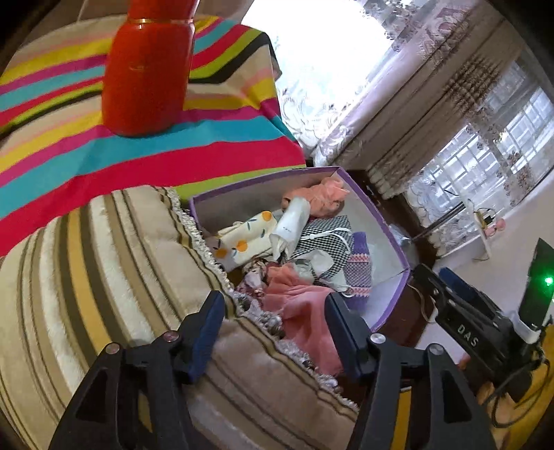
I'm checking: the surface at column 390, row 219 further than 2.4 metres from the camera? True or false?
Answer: False
